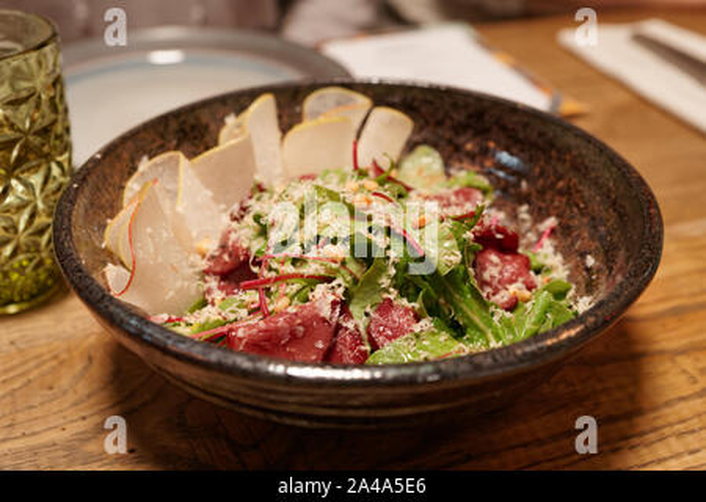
Between the sliced cured meat at (291, 333) and the white plate, the one that lies farther from the camera is the white plate.
The longest visible dimension of the bowl rim is 181 mm.
The range from the camera to the blurred paper at (438, 61) is 671 mm.
The bowl rim appears at a camera distance of 290 mm.
